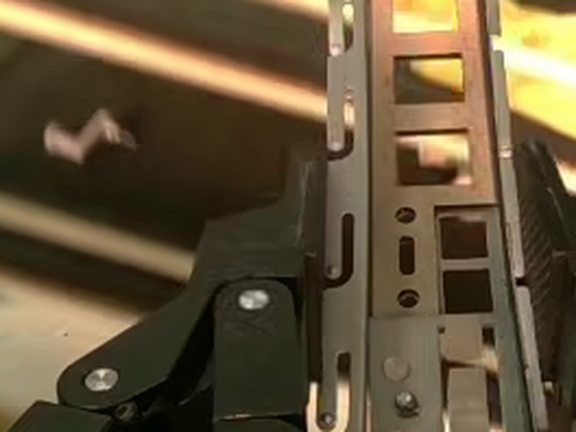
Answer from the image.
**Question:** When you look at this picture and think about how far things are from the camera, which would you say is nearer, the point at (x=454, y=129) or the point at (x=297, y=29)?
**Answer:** point at (x=454, y=129)

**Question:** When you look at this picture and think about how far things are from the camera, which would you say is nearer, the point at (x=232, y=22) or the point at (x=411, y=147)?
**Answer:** point at (x=411, y=147)

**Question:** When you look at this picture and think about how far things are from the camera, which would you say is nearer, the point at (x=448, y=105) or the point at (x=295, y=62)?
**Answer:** point at (x=448, y=105)

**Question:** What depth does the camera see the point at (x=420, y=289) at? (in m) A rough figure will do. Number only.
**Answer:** 0.15

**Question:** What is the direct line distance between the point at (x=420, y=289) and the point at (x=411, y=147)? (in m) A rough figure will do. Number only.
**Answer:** 0.03

